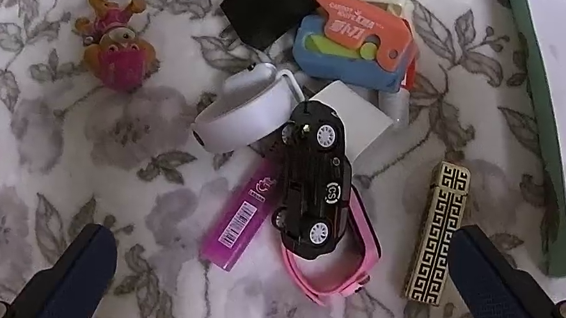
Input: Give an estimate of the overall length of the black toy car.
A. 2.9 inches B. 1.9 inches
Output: A
